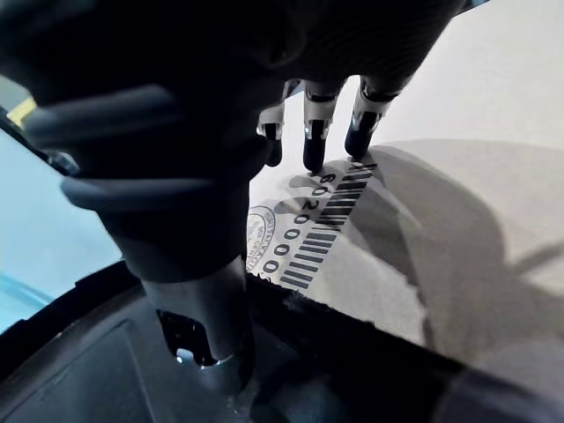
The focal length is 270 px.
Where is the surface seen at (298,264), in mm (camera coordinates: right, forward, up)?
(11, 133, -22)

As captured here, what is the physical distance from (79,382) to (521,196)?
21.9 centimetres

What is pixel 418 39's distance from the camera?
66 millimetres

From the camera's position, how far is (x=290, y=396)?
0.09 metres

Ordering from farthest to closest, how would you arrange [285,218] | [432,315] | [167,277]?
[285,218] > [432,315] > [167,277]

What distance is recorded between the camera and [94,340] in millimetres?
164

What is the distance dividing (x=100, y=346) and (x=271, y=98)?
17.7cm

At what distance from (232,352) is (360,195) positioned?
0.322 ft

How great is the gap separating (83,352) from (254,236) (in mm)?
124

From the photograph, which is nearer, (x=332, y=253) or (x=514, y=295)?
(x=514, y=295)

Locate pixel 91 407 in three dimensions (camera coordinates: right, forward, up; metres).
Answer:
(-0.089, 0.126, -0.089)

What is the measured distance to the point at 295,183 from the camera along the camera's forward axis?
0.18 metres

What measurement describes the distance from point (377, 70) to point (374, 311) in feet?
0.27

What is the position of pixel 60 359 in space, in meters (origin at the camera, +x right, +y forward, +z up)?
(-0.133, 0.163, -0.086)

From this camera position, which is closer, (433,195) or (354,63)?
(354,63)

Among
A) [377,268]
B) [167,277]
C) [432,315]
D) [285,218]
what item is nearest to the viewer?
[167,277]

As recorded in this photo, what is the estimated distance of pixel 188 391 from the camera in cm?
11.0

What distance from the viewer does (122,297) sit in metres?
0.20

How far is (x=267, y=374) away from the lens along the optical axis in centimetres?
9.7

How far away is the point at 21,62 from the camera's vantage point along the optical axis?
0.132ft

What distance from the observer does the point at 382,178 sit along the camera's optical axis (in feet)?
0.45

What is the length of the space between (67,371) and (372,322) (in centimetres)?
17.2

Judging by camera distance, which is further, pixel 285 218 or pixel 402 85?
pixel 285 218
